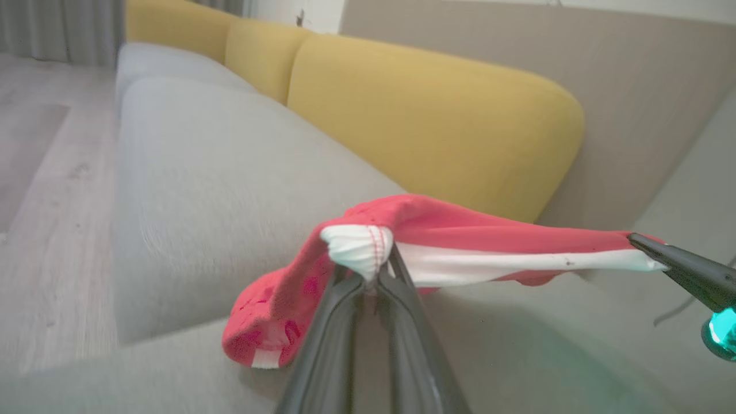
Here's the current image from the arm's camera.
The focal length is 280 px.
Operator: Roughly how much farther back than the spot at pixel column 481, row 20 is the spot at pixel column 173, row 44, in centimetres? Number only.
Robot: 102.7
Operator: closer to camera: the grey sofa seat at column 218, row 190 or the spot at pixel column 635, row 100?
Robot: grey sofa seat at column 218, row 190
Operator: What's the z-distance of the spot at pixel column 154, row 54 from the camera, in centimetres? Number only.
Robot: 139.9
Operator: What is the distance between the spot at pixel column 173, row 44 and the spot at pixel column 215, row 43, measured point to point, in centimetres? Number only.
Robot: 27.3
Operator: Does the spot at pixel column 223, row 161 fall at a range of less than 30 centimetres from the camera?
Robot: No.
